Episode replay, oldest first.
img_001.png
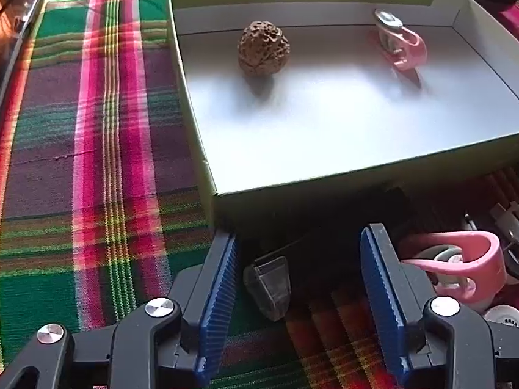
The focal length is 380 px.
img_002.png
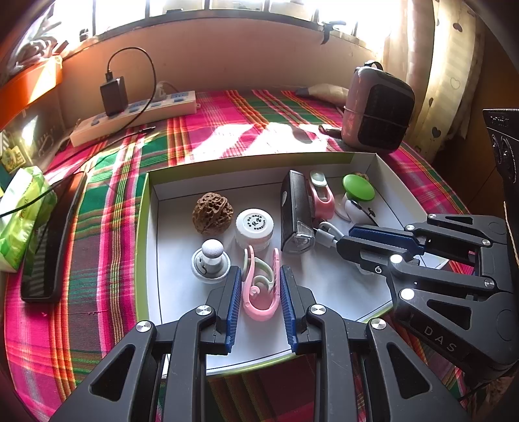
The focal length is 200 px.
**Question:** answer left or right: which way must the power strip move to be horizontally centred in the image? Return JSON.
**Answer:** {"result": "right"}

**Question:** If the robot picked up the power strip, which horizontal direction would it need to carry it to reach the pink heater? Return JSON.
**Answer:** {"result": "right"}

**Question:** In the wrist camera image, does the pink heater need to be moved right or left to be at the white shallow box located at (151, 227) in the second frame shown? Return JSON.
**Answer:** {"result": "left"}

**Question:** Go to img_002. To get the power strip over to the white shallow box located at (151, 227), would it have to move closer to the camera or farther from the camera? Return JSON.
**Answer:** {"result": "closer"}

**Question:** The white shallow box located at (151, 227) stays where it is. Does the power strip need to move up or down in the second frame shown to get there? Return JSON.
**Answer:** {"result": "down"}

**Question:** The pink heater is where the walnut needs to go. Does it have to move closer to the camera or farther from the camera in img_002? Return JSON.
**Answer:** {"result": "farther"}

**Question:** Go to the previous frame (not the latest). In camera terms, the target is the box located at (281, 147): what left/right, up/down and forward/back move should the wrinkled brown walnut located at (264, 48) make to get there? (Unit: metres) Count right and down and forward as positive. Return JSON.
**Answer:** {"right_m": 0.010, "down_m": 0.052, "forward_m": -0.017}

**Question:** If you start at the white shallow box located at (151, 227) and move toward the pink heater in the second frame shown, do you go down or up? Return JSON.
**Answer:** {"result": "up"}

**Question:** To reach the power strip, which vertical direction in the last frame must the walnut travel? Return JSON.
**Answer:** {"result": "up"}

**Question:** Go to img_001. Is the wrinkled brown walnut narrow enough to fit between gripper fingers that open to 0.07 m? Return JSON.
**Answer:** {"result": true}

